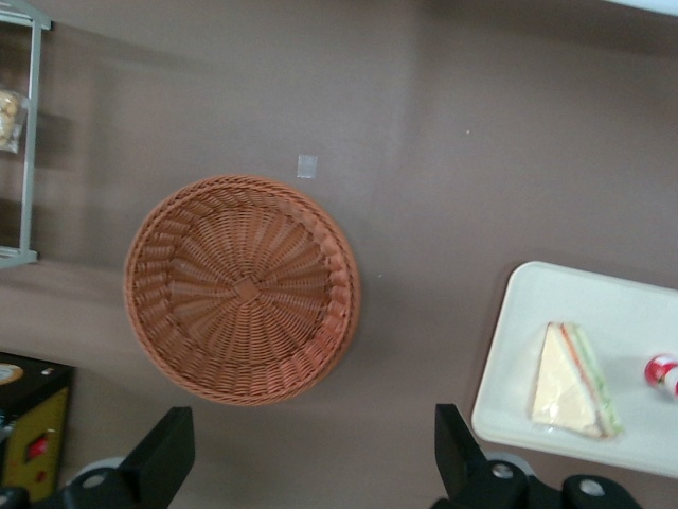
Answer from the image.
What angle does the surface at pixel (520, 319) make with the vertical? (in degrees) roughly 89 deg
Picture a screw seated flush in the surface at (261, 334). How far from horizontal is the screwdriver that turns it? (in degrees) roughly 85 deg
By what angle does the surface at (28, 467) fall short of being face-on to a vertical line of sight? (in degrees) roughly 88 deg
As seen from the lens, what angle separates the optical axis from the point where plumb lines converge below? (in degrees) roughly 7 deg
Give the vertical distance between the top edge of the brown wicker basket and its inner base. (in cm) roughly 5 centimetres
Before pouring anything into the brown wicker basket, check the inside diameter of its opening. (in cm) roughly 27 centimetres
